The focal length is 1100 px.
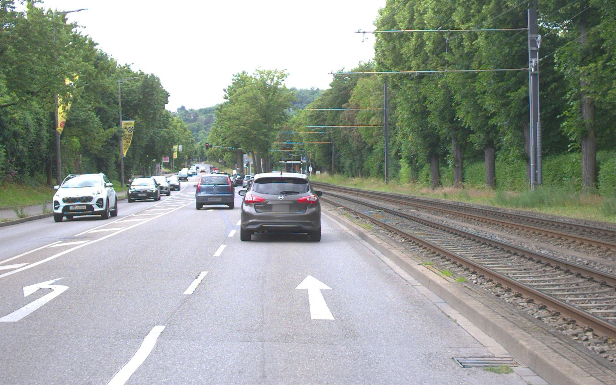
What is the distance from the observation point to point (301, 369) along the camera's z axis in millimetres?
8579

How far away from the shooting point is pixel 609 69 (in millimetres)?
42152

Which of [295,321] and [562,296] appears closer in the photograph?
[295,321]

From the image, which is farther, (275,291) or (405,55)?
(405,55)

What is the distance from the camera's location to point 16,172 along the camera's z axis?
5673cm

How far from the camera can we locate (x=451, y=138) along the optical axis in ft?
240

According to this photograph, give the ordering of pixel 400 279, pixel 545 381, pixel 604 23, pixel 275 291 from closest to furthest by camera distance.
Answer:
pixel 545 381 < pixel 275 291 < pixel 400 279 < pixel 604 23

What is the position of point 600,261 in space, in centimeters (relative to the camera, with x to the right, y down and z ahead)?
(529, 129, 1972)

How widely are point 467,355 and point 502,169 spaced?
50080mm

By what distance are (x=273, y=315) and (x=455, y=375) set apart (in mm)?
3656

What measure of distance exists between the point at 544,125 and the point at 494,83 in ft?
14.3

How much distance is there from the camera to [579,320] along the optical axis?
472 inches

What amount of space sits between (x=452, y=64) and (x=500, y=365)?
5698 centimetres

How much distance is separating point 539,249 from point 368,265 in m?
6.12

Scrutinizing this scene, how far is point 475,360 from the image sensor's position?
9134mm

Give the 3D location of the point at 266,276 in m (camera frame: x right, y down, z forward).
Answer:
(-0.58, 1.29, 16.27)

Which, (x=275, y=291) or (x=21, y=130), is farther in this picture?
(x=21, y=130)

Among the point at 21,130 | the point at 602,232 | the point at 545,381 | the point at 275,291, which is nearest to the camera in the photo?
the point at 545,381

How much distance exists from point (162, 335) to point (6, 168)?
146 feet

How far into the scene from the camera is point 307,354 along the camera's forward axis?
9198 mm

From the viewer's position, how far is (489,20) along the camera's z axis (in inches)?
1998

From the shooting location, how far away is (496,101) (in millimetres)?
49592

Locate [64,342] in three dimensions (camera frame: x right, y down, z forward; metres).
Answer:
(-2.17, 1.38, 9.88)
